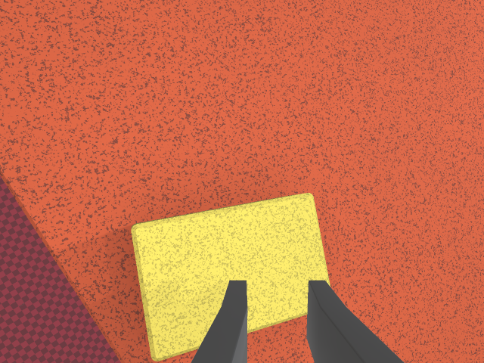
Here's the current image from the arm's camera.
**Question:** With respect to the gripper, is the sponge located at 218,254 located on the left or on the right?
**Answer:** left

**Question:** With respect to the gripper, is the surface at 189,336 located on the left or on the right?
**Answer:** left

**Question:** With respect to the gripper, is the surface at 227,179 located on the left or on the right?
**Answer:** left

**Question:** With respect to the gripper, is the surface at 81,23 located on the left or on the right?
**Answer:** left

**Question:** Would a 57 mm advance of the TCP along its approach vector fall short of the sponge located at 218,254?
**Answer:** nope

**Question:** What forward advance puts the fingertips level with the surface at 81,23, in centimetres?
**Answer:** 8.3

